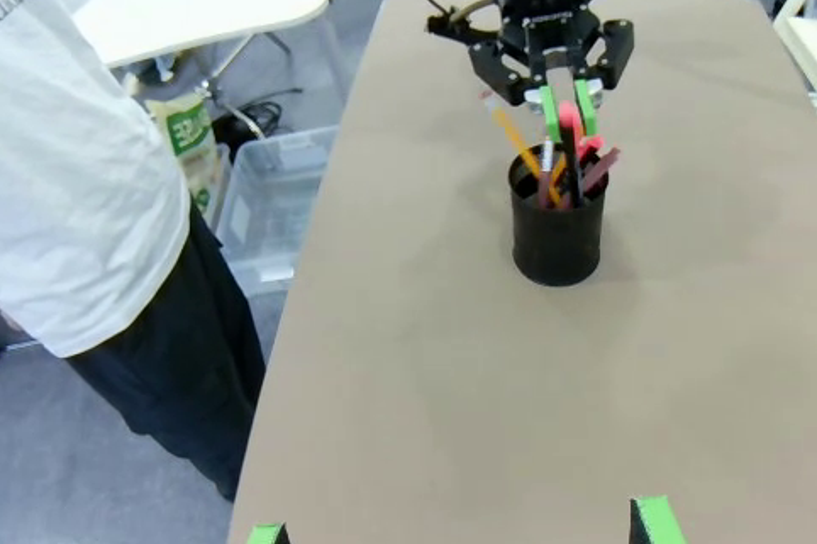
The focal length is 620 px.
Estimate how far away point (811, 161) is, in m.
0.608
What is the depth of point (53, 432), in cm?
159.3
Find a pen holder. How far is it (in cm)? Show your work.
Pixel: (558, 243)
Edge pixels: (514, 219), (601, 229)
Apparent size = sqrt((601 - 514)**2 + (229 - 219)**2) = 88 px
Actual size ~ 7.6 cm
Distance from the camera = focal length * actual size / apparent size = 620 * 7.6 / 88 = 53.5 cm
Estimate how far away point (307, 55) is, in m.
2.447
